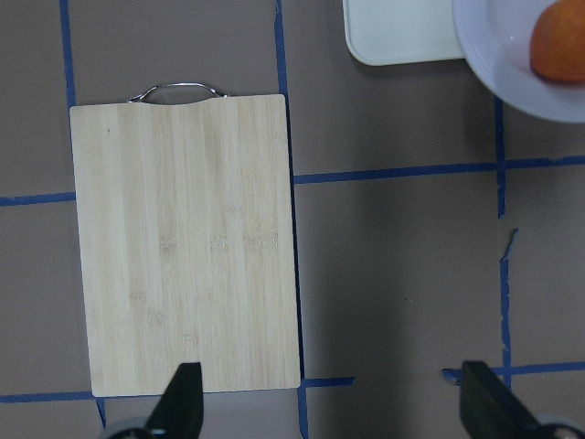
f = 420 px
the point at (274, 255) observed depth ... 19 inches
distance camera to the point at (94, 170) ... 19 inches
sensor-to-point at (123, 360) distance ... 19 inches
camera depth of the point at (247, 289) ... 19 inches
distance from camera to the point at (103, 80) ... 19 inches
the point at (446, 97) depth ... 19 inches
